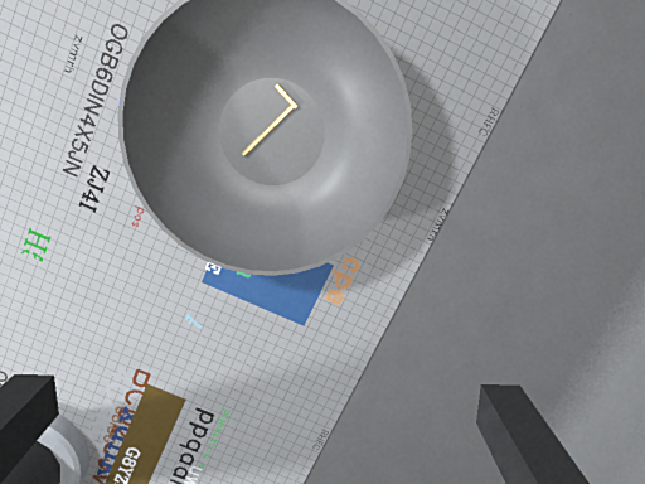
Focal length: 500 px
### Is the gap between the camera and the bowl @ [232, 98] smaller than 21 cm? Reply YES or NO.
NO

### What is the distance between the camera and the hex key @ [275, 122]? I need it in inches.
~13.9 in

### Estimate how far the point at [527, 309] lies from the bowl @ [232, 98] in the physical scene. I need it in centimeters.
~105.7 cm

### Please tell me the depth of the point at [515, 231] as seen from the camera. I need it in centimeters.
~116.6 cm

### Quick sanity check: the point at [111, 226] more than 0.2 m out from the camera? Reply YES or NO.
YES

